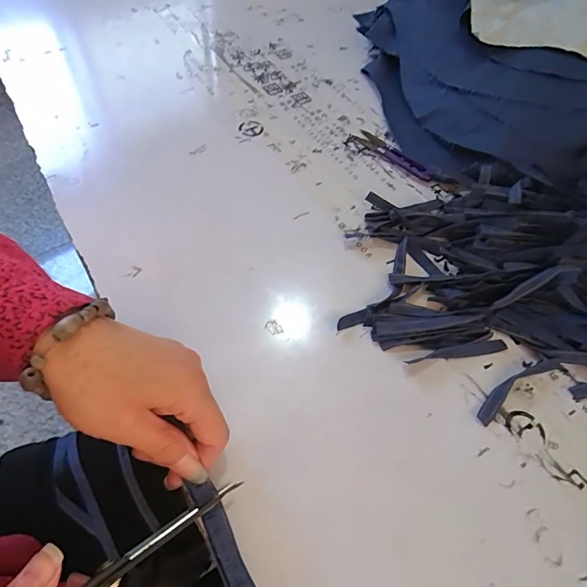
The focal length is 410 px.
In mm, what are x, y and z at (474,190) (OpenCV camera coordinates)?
(179, -102, 405)

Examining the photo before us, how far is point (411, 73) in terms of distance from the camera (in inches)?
20.41

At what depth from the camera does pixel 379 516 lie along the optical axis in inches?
10.18

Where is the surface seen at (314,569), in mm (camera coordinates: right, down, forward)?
(12, 162, 242)

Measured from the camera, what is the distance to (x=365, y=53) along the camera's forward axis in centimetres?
57.4

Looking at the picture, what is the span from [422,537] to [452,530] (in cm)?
2.0

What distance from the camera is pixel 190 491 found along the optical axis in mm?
251

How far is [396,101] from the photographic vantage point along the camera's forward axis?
510 millimetres

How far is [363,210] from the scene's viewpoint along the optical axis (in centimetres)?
40.5

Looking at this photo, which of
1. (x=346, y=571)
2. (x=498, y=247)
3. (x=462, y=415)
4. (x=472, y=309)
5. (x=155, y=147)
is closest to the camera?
(x=346, y=571)

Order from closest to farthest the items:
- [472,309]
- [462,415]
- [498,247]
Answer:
[462,415]
[472,309]
[498,247]

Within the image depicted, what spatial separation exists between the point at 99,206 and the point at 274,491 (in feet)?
0.995

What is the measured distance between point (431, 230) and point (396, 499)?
23.6 centimetres

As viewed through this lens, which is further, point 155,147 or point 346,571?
point 155,147

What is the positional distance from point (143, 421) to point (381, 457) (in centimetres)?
15.9

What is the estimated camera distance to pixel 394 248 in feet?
1.254

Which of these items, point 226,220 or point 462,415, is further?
point 226,220

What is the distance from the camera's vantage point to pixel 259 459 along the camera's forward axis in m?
0.274

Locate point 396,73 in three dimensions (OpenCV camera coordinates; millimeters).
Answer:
(136, -291, 534)

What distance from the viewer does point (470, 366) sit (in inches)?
12.61

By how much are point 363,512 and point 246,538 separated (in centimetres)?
7.4

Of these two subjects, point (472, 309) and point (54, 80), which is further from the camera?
point (54, 80)

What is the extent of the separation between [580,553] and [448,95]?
0.449 m
